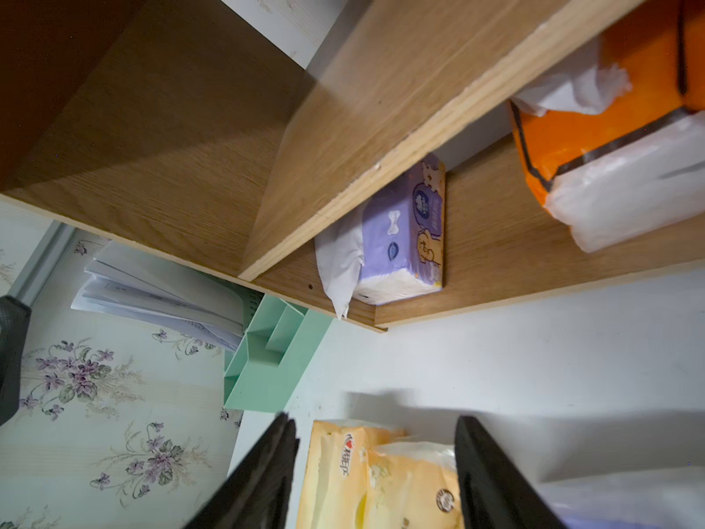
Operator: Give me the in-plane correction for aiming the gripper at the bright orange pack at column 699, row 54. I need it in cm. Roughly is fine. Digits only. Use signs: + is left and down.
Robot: [-13, -10]
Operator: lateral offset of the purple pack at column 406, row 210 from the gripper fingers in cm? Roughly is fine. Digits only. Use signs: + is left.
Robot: -3
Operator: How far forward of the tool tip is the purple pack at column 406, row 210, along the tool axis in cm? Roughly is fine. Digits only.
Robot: 17
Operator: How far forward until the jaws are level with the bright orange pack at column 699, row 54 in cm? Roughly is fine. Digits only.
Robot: 7
